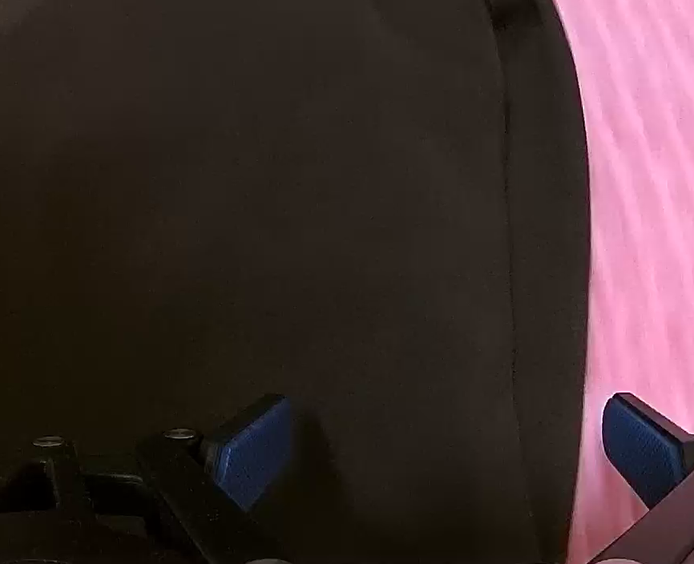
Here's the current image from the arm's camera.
**Who is nearer to the camera, the spot at (10,50) or the spot at (682,522)?**
the spot at (682,522)

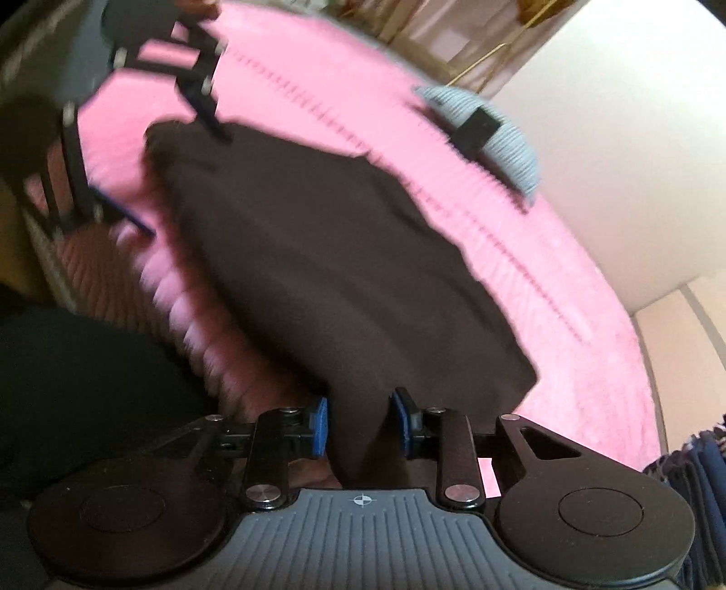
**Who is nearer to the camera, the spot at (407,428) or the spot at (609,436)?**
the spot at (407,428)

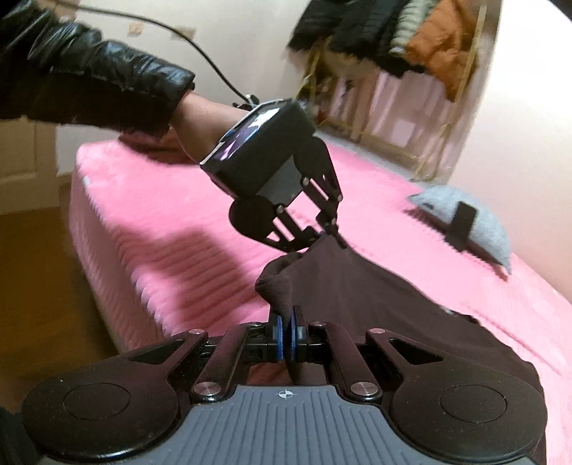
**Who is nearer to the camera, the spot at (381,152) or the spot at (212,357)?**
the spot at (212,357)

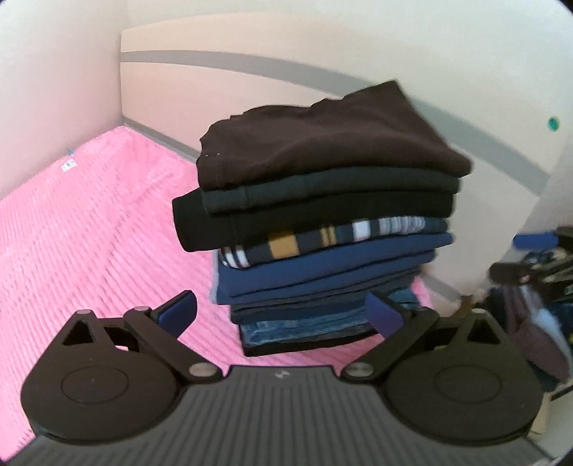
**Who is nearer to the camera, the spot at (93,134) or the spot at (265,295)?**
the spot at (265,295)

